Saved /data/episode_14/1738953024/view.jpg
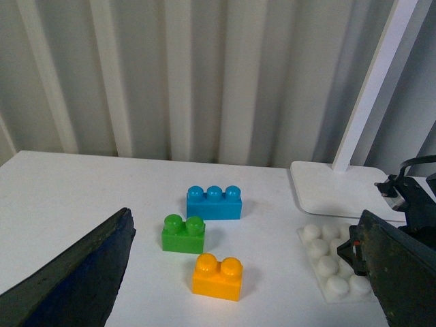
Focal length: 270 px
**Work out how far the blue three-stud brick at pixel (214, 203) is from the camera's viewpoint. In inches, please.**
18.5

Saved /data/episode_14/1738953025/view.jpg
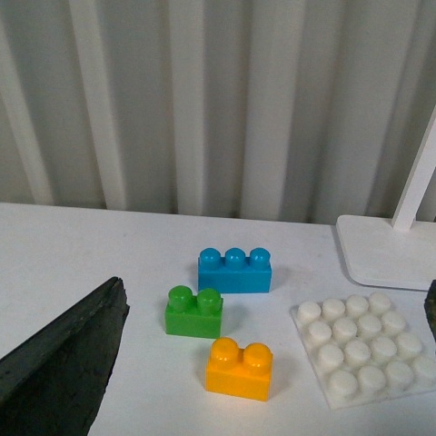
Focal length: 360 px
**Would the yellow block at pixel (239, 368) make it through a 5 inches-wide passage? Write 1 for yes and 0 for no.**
1

